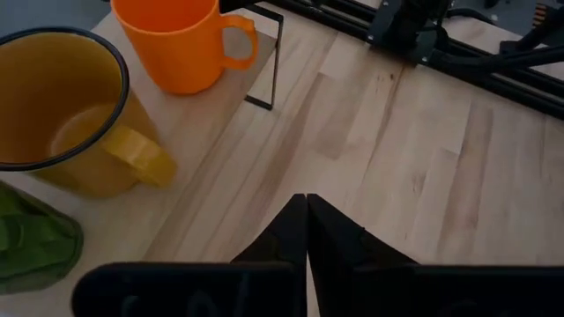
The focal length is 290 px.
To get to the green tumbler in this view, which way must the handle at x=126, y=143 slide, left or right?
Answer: left
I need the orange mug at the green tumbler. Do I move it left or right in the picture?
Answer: left
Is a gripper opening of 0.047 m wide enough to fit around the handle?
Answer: yes
